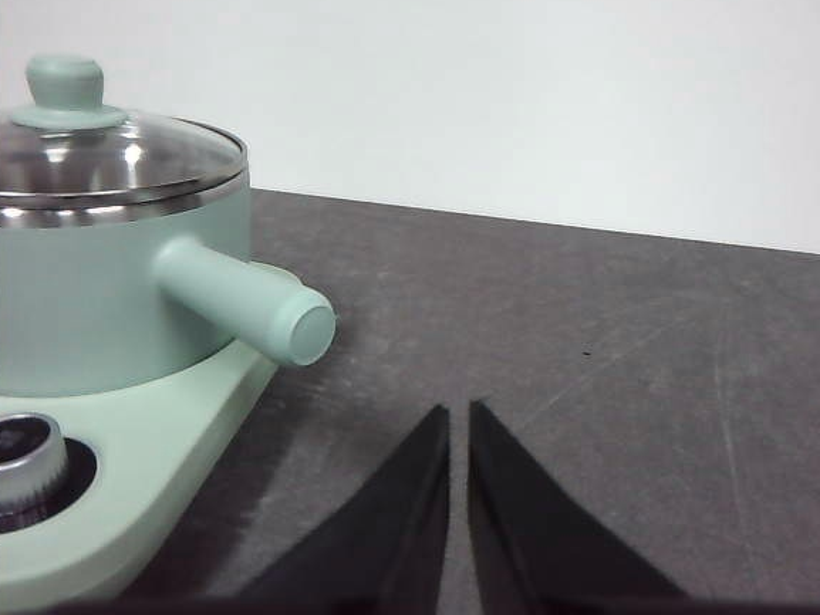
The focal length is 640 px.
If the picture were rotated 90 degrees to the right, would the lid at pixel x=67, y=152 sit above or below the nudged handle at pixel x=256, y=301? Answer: above
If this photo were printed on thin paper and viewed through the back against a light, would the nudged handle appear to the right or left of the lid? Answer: left
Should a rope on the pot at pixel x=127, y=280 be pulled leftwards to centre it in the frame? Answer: no
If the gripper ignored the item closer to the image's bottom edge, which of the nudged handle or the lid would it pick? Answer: the lid
